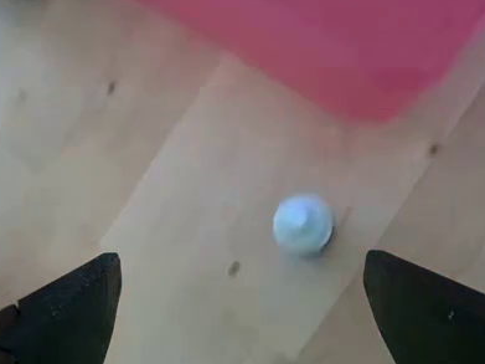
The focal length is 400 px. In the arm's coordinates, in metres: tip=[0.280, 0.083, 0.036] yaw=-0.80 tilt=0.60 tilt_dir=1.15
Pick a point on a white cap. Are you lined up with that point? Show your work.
White cap: pixel (302, 226)
Going straight down, the gripper lands at: (260, 270)
Gap right in the image ≈ 0.017 m
Gap up in the image ≈ 0.010 m
Image right, in the arm's axes = (cos(yaw), sin(yaw)) = (cos(-0.80), sin(-0.80)) = (0.697, -0.717)
Image up, in the arm's axes = (-sin(yaw), cos(yaw)) = (0.717, 0.697)
Move = gap right × image right + gap up × image up = 0.017 × (0.697, -0.717) + 0.010 × (0.717, 0.697) = (0.019, -0.005) m
Goal = tip + move = (0.280, 0.083) + (0.019, -0.005) = (0.299, 0.078) m
Distance to move = √(0.019² + (-0.005)²) = 0.01965 m
Lined up (within 0.02 m)? 0.01965 < 0.02, so yes
